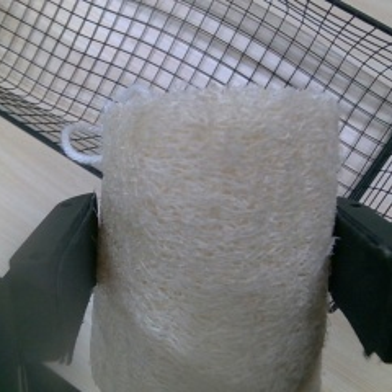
dist the surface at 208,258 to the surface at 329,345 (inches)? A rough figure will do. Tell me briefly.
Estimated: 10 inches.
Which of the surface at 220,360 and the surface at 5,242 is at the greater distance from the camera? Tell me briefly.
I think the surface at 5,242.
distance from camera to the cream loofah sponge located at 213,245 (inches)? A rough figure will do. Tell me briefly.
Maybe 3 inches.
What's the as-the-crow-flies distance from the surface at 5,242 to the cream loofah sponge located at 213,245 (inches)? A rough figure will do. Tell me briefly.
roughly 12 inches
At what distance from the camera does the surface at 329,345 appear (inches)? A rough figure will do. Tell me briefly.
It's about 11 inches away.
Camera-to-surface at 208,258 range (inches)? A rough figure will do. Tell me briefly.
It's roughly 3 inches from the lens.
